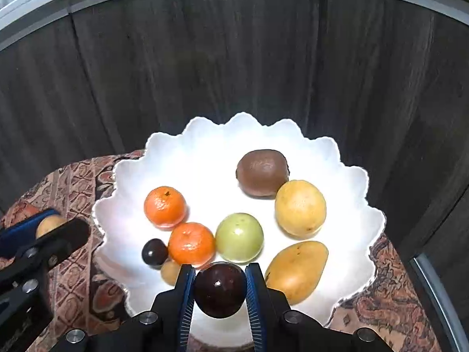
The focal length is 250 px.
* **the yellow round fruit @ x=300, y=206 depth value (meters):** 0.227
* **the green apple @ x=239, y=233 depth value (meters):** 0.220
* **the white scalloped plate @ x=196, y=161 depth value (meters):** 0.317
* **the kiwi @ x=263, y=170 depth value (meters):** 0.269
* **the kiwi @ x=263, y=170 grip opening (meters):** 0.061
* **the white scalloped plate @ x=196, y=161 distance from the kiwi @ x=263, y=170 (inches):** 3.7
